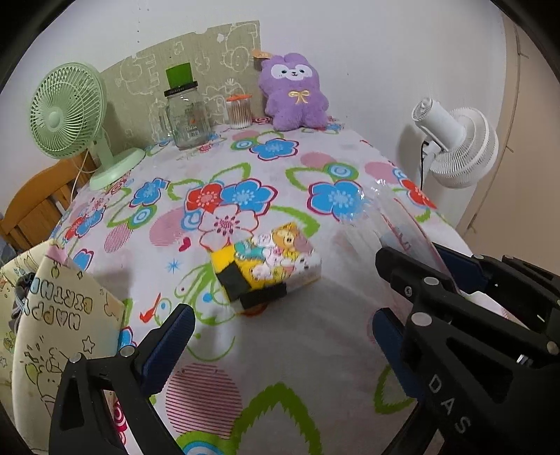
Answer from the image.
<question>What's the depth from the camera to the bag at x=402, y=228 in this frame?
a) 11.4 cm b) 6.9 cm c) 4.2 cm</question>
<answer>a) 11.4 cm</answer>
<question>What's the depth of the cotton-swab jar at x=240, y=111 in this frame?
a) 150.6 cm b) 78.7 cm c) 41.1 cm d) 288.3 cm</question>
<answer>c) 41.1 cm</answer>
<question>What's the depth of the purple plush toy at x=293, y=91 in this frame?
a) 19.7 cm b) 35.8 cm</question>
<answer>b) 35.8 cm</answer>
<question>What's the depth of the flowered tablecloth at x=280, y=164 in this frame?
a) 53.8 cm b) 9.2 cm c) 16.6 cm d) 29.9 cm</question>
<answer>d) 29.9 cm</answer>
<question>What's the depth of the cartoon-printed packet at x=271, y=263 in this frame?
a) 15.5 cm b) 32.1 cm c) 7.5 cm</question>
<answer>a) 15.5 cm</answer>
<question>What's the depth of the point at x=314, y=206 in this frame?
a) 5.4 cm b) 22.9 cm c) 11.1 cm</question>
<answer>b) 22.9 cm</answer>
